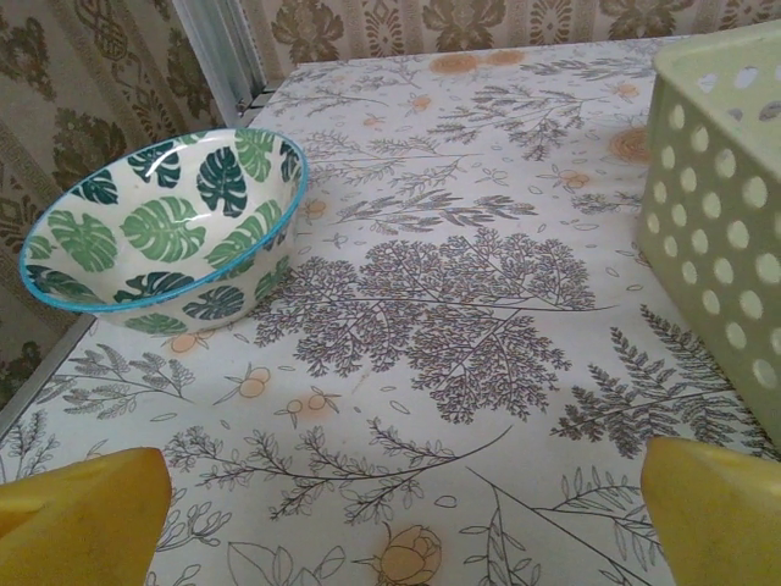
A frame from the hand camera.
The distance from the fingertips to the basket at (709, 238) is 128 millimeters.
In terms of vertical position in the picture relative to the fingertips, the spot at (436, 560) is further down.
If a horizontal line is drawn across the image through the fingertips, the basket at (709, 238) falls above it.
